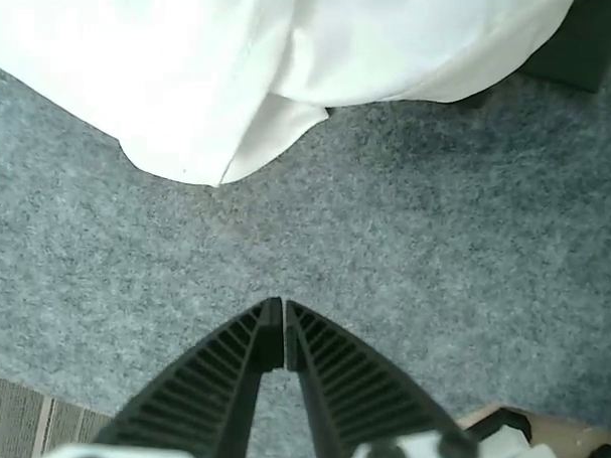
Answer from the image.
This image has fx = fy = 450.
**Question:** Could you check if the spot at pixel (457,342) is closer to the camera than 12 cm?
**Answer:** No

**Question:** When you look at this photo, can you tell me which of the two, the spot at pixel (45,420) or the spot at pixel (170,303), is positioned farther away from the camera that took it?
**Answer:** The spot at pixel (45,420)

**Question:** between the spot at pixel (356,124) and the spot at pixel (126,356) which is further from camera
**Answer:** The spot at pixel (126,356)

